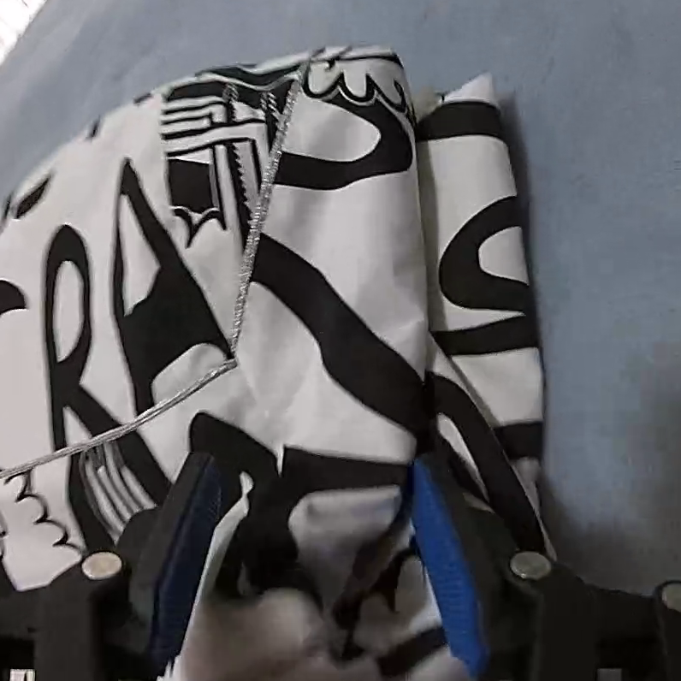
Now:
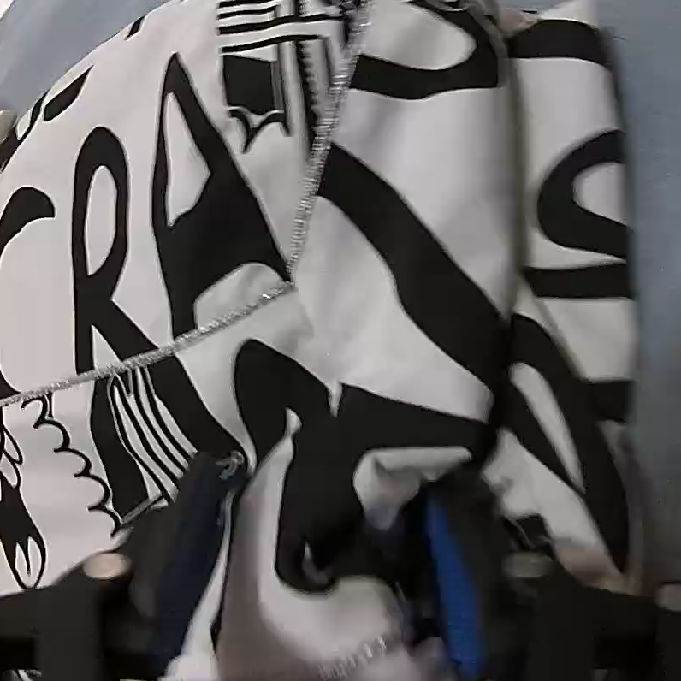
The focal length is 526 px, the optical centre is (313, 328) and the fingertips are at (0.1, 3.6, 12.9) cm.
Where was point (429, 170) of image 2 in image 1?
[347, 252]
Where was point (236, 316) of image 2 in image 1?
[188, 392]
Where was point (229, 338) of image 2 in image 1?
[183, 412]
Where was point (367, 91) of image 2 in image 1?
[290, 185]
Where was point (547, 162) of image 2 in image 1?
[453, 233]
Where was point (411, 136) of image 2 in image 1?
[330, 222]
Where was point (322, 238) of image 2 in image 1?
[258, 318]
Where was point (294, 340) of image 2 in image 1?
[239, 410]
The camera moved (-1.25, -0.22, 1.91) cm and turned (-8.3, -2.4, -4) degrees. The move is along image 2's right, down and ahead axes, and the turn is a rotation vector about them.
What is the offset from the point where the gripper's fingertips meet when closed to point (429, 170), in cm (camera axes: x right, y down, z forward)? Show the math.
In image 1: (347, 252)
Lens distortion: too large to triangulate
Depth ≈ 10.9 cm
Right of the camera ≈ 2.5 cm
Down from the camera ≈ -3.4 cm
Offset = (right, down, depth) - fingertips = (2.5, -3.4, 10.9) - (0.1, 3.6, 12.9) = (2.4, -7.0, -2.0) cm
Would the fingertips close on that exact spot? no
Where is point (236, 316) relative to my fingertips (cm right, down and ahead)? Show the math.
In image 1: (188, 392)
Lens distortion: too large to triangulate
Depth ≈ 13.2 cm
Right of the camera = (x - centre x) · depth / focal length = (236 - 313) · 13.2 / 526 = -1.9 cm
Down from the camera = (y - centre y) · depth / focal length = (316 - 328) · 13.2 / 526 = -0.3 cm
Offset = (right, down, depth) - fingertips = (-1.9, -0.3, 13.2) - (0.1, 3.6, 12.9) = (-2.0, -3.9, 0.3) cm
Would the fingertips close on that exact spot? no
